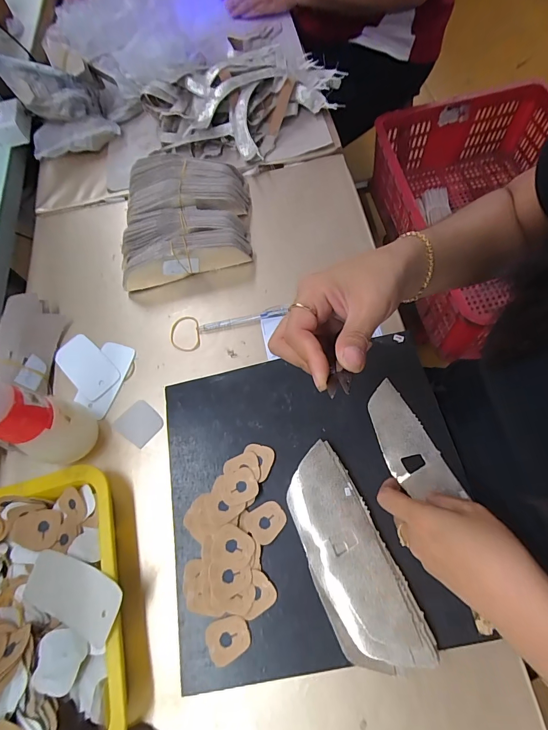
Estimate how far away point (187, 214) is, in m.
0.52
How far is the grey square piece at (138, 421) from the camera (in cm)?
45.2
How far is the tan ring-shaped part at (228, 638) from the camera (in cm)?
33.2
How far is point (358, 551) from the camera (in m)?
0.33
